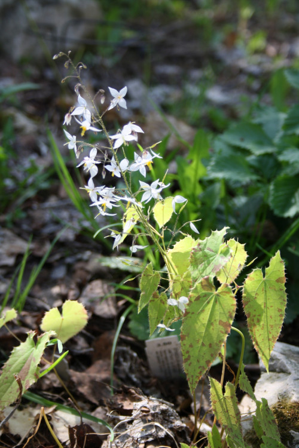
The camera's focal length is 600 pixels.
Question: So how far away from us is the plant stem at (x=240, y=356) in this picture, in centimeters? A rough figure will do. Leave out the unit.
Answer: 57

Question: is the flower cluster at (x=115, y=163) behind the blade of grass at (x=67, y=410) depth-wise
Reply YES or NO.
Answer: NO

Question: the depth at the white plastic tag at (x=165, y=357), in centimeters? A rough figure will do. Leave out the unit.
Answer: 66

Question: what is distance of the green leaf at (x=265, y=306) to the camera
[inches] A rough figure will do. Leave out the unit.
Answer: 20

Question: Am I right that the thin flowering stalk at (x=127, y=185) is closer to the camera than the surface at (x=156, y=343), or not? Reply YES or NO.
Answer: YES

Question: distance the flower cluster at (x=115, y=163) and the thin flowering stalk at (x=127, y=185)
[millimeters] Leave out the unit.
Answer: 25

